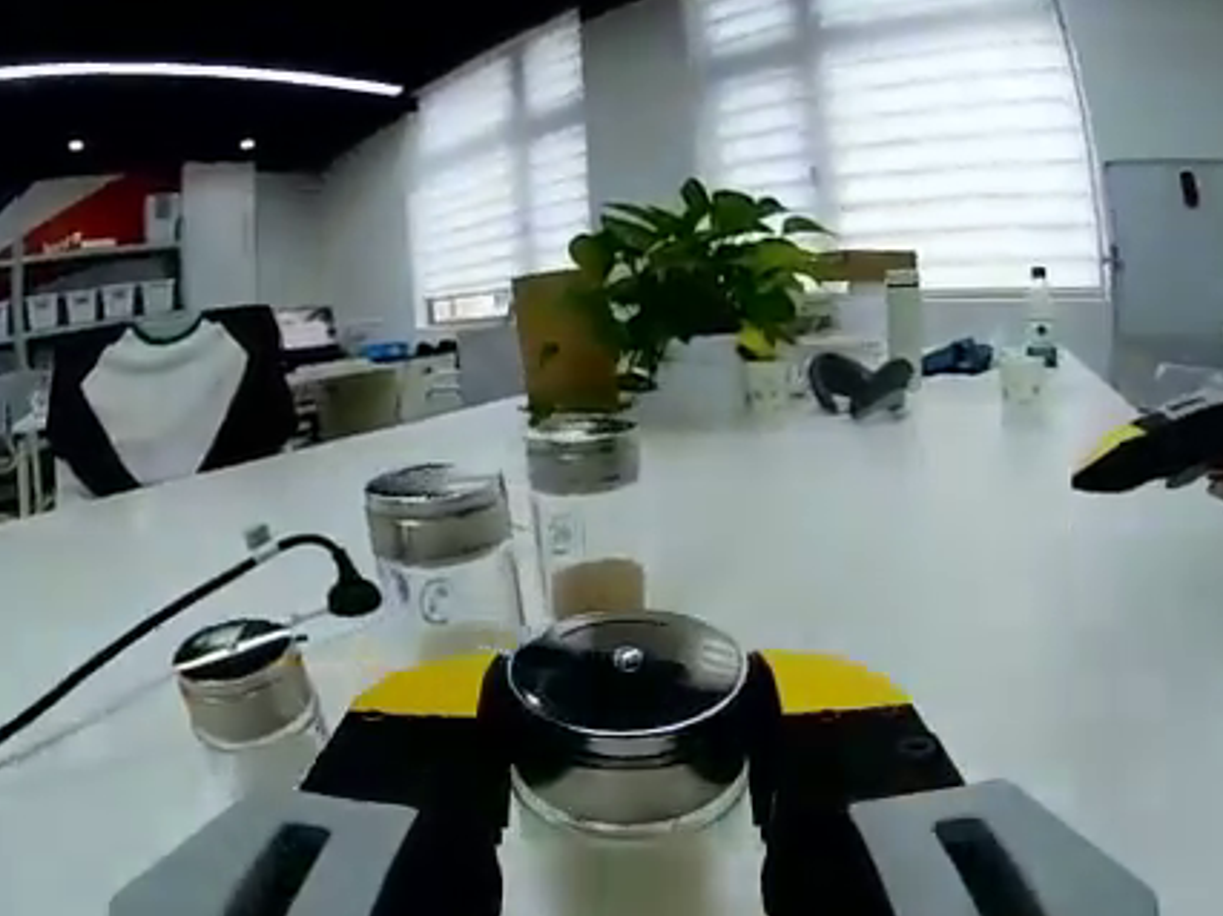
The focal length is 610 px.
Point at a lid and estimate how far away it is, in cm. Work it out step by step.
Pixel: (578, 455)
Opposite edges: (526, 453), (638, 453)
Size in pixels = 638 - 526 = 112 px
Real size: about 5.2 cm
Distance from the camera = focal length * real size / size in pixels = 610 * 5.2 / 112 = 28.3 cm
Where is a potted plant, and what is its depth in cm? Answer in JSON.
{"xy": [687, 288], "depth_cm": 85.5}
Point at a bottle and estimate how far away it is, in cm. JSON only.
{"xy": [1037, 308], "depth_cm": 94.0}
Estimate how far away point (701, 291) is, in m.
0.860
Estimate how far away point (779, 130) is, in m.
2.385
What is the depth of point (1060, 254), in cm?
180.6
